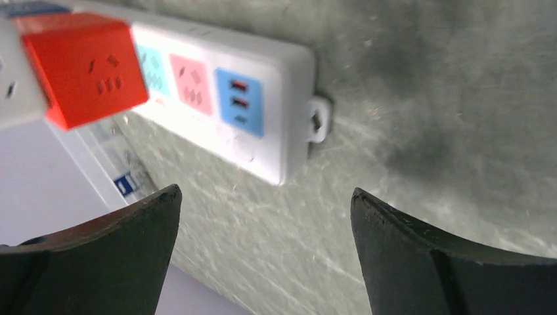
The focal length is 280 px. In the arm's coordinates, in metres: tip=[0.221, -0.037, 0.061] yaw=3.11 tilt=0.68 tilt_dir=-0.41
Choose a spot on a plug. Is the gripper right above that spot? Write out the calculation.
Plug: at (22, 96)
Going straight down, the gripper lands at: (299, 163)
Offset right in the picture ≈ -0.131 m
Offset up in the picture ≈ 0.036 m
Picture right, in the arm's axes = (cos(yaw), sin(yaw)) = (cos(3.11), sin(3.11)) = (-1.000, 0.032)
Picture up, in the arm's axes = (-sin(yaw), cos(yaw)) = (-0.032, -1.000)
Move = offset right * picture right + offset up * picture up = -0.131 * (-1.000, 0.032) + 0.036 * (-0.032, -1.000) = (0.130, -0.040) m
Target = tip + move = (0.221, -0.037) + (0.130, -0.040) = (0.351, -0.077) m
Length of the move = sqrt(0.130^2 + (-0.040)^2) = 0.136 m
Lined up (within 0.02 m)? 0.136 >= 0.02, so no
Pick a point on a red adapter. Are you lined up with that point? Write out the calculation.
Red adapter: at (78, 44)
Going straight down, the gripper lands at: (299, 163)
Offset right in the picture ≈ -0.130 m
Offset up in the picture ≈ 0.056 m
Picture right, in the arm's axes = (cos(yaw), sin(yaw)) = (cos(3.11), sin(3.11)) = (-1.000, 0.032)
Picture up, in the arm's axes = (-sin(yaw), cos(yaw)) = (-0.032, -1.000)
Move = offset right * picture right + offset up * picture up = -0.130 * (-1.000, 0.032) + 0.056 * (-0.032, -1.000) = (0.128, -0.060) m
Target = tip + move = (0.221, -0.037) + (0.128, -0.060) = (0.349, -0.097) m
Length of the move = sqrt(0.128^2 + (-0.060)^2) = 0.141 m
Lined up (within 0.02 m)? 0.141 >= 0.02, so no
